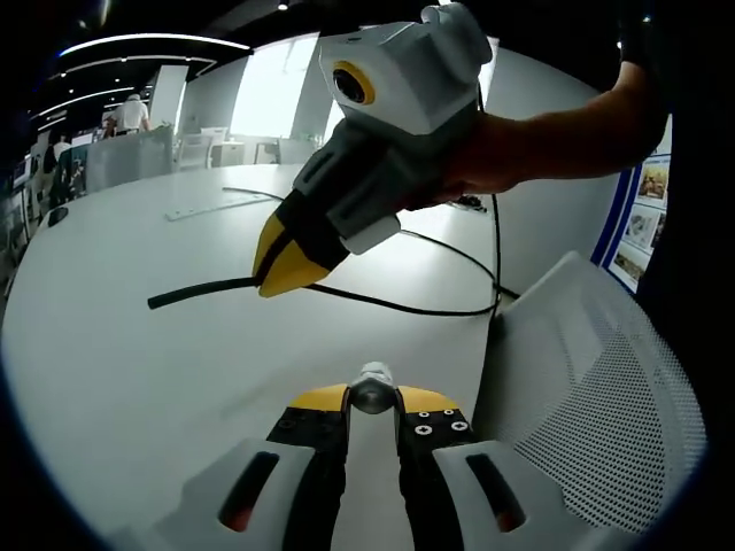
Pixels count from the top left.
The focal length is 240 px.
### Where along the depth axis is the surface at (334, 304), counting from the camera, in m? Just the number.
0.285

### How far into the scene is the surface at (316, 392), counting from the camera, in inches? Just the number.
3.9

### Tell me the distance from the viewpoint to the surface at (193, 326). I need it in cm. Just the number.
18.9

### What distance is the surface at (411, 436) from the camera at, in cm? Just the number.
6.7

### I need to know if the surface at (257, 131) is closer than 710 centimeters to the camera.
yep

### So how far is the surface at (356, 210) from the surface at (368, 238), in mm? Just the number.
16

